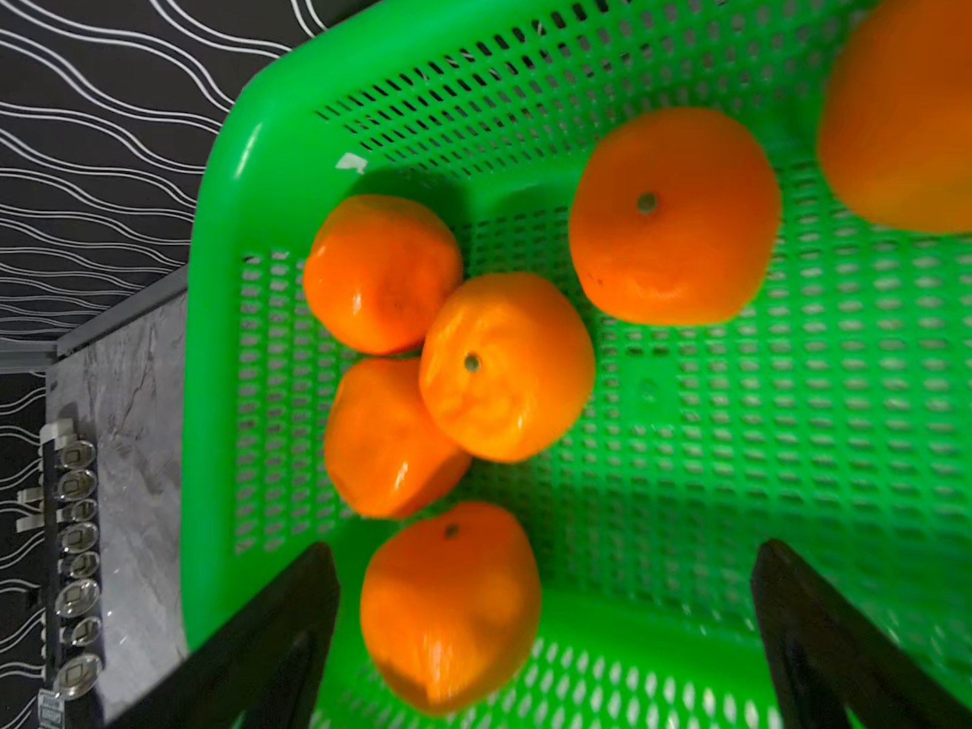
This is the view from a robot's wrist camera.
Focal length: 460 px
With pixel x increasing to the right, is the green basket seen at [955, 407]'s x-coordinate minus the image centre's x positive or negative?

positive

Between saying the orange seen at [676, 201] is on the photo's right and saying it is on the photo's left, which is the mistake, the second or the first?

the second

